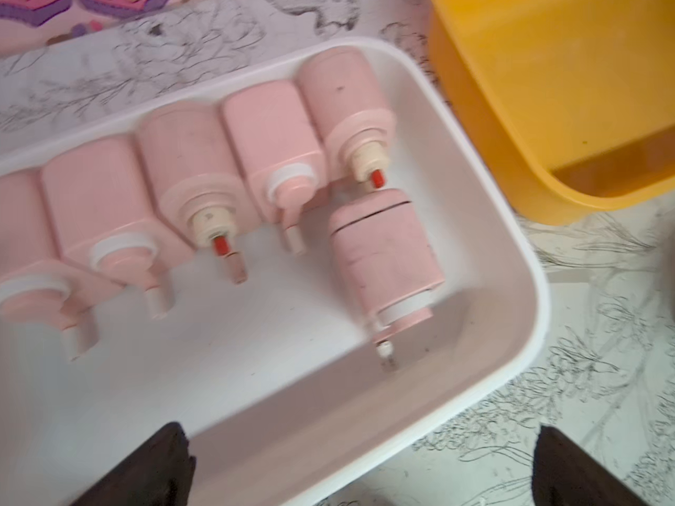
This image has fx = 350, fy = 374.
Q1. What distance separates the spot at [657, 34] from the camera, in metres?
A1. 0.336 m

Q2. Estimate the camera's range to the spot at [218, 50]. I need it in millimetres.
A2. 342 mm

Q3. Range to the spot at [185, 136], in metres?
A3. 0.215 m

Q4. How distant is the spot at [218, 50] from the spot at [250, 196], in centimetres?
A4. 19.4 cm

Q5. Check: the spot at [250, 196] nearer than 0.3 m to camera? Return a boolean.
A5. true

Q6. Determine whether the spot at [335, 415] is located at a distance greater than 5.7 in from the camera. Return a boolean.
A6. true

